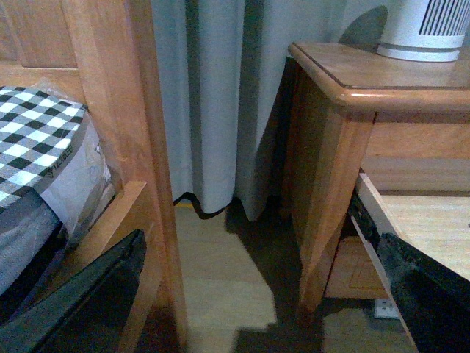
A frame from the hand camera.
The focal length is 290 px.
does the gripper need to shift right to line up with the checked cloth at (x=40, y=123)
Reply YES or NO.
NO

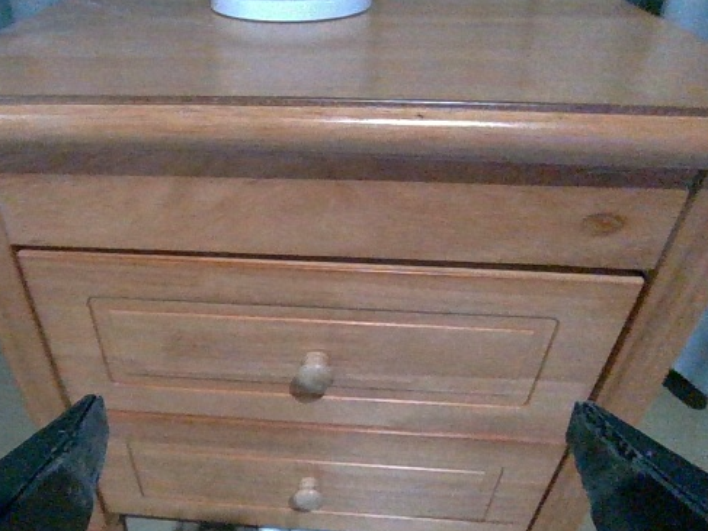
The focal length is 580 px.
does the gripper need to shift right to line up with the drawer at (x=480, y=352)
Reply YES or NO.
YES

